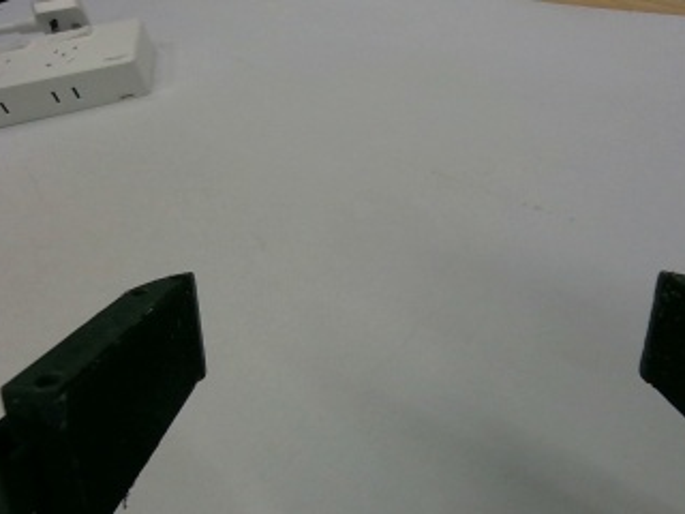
closest between pixel (x=497, y=485) and pixel (x=484, y=121)	Pixel (x=497, y=485).
the strip near (x=33, y=69) observed depth	31.5 cm.
camera depth of pixel (x=326, y=345)	16.1 cm.
pixel (x=360, y=380) depth (from camera)	15.0 cm.
range pixel (x=497, y=485) to pixel (x=326, y=345)	6.9 cm.
the strip near (x=33, y=69) to pixel (x=454, y=324) straight line	32.0 cm.
